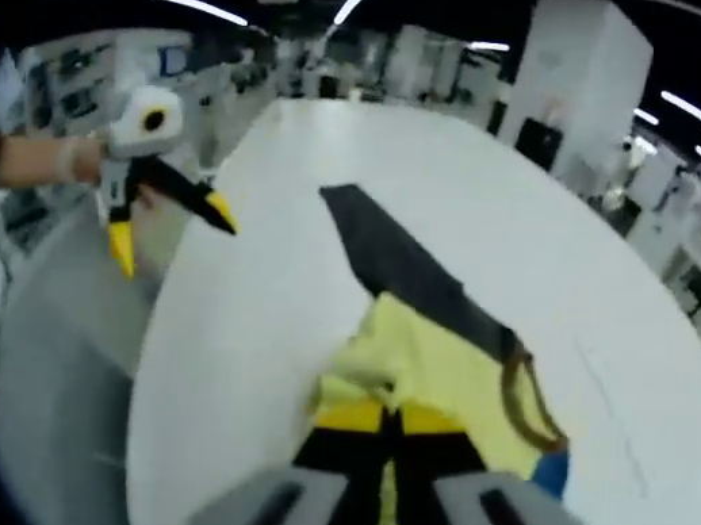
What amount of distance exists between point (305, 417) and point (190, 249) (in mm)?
309

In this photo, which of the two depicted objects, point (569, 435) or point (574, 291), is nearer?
point (569, 435)

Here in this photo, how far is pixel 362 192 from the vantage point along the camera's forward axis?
1.864 ft

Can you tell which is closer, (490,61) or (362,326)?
(362,326)

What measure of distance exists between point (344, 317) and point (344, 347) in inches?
1.71

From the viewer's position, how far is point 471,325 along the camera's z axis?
0.325m

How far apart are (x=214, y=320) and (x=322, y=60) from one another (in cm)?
572.5

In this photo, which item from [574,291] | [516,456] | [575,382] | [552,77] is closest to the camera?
[516,456]

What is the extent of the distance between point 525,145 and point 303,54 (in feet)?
14.595

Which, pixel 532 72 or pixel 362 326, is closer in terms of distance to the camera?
pixel 362 326

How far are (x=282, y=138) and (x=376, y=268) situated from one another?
0.623m

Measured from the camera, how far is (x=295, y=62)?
4405mm

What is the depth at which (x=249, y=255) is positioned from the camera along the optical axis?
397 mm

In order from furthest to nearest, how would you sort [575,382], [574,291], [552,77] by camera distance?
[552,77]
[574,291]
[575,382]

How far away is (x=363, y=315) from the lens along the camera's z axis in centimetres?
33.4

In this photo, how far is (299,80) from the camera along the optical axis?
182.48 inches

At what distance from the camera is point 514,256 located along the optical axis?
0.458 metres

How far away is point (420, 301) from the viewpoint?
1.155 ft

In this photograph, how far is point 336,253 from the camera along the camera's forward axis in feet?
1.367

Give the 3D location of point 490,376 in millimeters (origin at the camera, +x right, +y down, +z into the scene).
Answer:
(154, 129, 271)

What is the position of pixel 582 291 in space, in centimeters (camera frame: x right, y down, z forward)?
(43.2, 5.4, 40.1)

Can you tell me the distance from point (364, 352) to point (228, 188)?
456 mm

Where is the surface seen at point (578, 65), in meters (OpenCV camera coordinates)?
(1.964, -1.827, 1.452)
